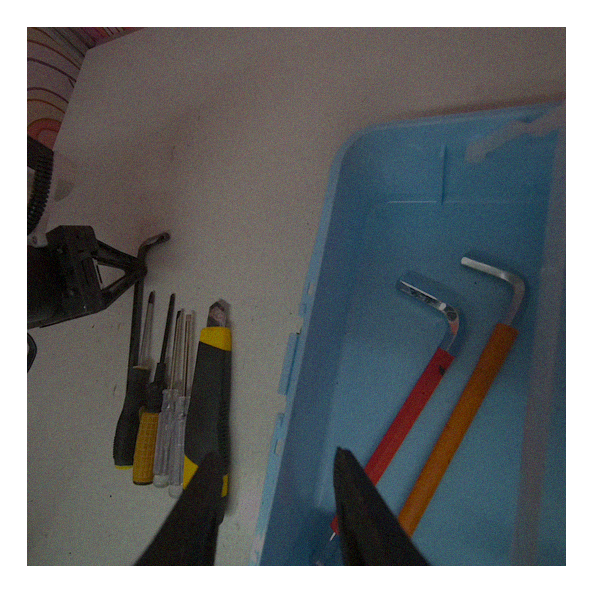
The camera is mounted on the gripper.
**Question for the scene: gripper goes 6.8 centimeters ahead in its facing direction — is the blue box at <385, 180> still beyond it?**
Yes.

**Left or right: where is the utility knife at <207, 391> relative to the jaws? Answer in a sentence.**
Relative to the end effector, the utility knife at <207, 391> falls on the left.

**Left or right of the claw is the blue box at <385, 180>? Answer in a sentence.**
For alignment with the blue box at <385, 180>, the direction of travel is right.

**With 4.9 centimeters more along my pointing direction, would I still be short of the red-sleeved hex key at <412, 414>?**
Yes.

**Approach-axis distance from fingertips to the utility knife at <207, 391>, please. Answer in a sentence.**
The forward offset of the utility knife at <207, 391> from the gripper's fingertips along the gripper's pointing direction is 13.1 centimeters.

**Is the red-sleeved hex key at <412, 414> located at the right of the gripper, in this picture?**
Yes.

